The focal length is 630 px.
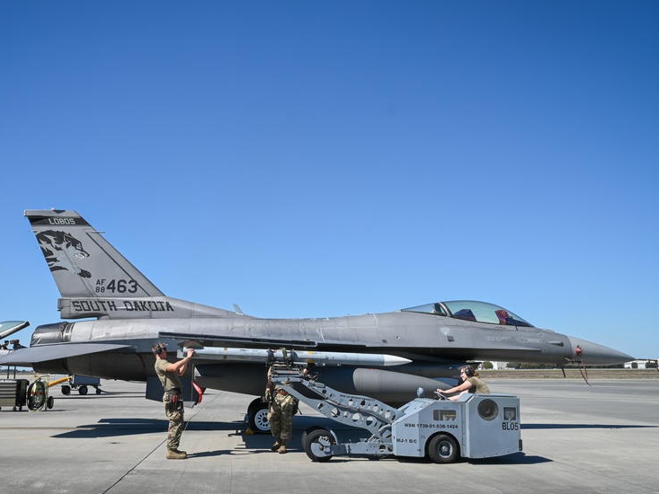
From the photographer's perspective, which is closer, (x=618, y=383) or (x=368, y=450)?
(x=368, y=450)

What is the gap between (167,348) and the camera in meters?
13.3

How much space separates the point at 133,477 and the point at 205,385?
201 inches

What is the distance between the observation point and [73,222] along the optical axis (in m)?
14.6

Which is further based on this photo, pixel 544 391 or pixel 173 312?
pixel 544 391

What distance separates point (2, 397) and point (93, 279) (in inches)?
297

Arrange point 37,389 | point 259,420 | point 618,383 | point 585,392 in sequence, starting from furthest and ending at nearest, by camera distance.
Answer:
1. point 618,383
2. point 585,392
3. point 37,389
4. point 259,420

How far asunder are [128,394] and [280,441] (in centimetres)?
2260

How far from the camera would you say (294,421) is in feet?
55.7

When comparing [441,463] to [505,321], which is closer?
[441,463]

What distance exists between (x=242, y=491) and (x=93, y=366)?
7.28 metres

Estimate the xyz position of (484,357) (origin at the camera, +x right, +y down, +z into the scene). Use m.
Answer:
(3.47, 2.49, 14.55)

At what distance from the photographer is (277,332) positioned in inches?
540

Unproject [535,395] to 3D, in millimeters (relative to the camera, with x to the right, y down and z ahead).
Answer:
(9685, 7049, 30690)

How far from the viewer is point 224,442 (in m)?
11.9

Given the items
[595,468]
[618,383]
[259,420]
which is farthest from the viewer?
[618,383]

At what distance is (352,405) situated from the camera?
9898 mm

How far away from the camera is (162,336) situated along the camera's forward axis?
1230 centimetres

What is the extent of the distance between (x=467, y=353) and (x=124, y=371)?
756cm

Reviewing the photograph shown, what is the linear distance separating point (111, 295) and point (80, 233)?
1.68 meters

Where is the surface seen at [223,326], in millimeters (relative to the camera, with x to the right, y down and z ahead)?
(-2311, 1735, 13578)

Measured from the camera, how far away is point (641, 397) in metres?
28.9

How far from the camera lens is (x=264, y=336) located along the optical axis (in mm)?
13546
